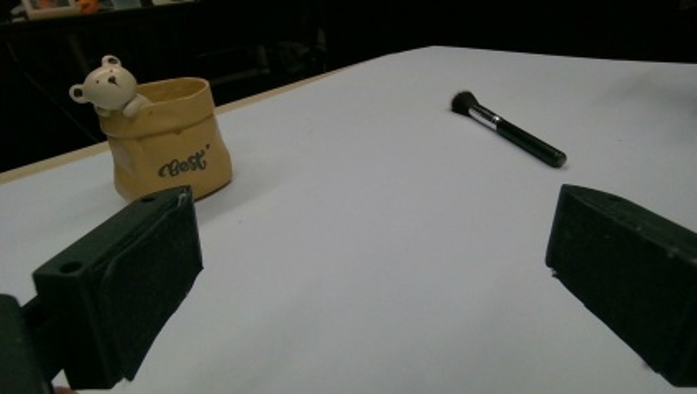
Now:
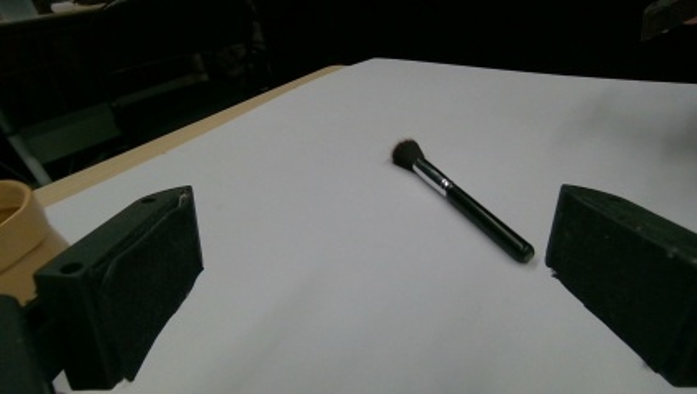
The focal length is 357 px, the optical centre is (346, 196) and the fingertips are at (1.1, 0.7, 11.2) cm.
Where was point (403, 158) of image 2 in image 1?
[460, 104]
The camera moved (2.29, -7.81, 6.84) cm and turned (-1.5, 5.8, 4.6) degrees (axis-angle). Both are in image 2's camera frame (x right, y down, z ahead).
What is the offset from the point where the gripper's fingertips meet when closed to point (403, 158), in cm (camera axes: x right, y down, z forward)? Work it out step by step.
Same point in image 1: (460, 104)
Lens distortion: small
Corrected for the turn = (460, 104) rotated by (1.5, -5.8, -4.6) degrees = (414, 89)
Disparity in y = 89 − 158 = -69 px
Pixels from centre = 89 − 196 = -107 px
Depth = (focal length × move down − pixels from centre × move ahead) / disparity = (357 × (-7.81) − (-107) × 6.84) / (-69) = (-2788.17 − (-731.88)) / (-69) = -2056.29 / (-69) = 29.8 cm
Right of the camera = (x − centre x) × depth / focal length = (403 − 346) × 29.8 / 357 = 4.8 cm
Down from the camera = (y − centre y) × depth / focal length = (158 − 196) × 29.8 / 357 = -3.2 cm
From the fingertips = (right, down, depth) − fingertips = (4.8, -3.2, 29.8) − (1.1, 0.7, 11.2) = (3.7, -3.9, 18.6) cm
Between the fingers? no
